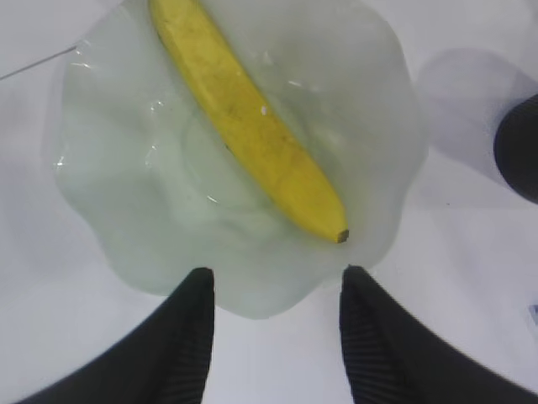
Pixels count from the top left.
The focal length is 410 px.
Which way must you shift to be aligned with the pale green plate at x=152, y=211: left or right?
Left.
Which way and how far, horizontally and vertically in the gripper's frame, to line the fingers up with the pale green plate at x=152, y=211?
Left by 8.1 cm, down by 4.0 cm.
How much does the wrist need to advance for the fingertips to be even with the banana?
~15.5 cm.
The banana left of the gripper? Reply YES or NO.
YES.
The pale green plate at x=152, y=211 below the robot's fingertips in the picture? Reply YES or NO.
NO.
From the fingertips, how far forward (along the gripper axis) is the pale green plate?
~15.0 cm.
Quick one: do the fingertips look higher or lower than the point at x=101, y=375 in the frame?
Higher.
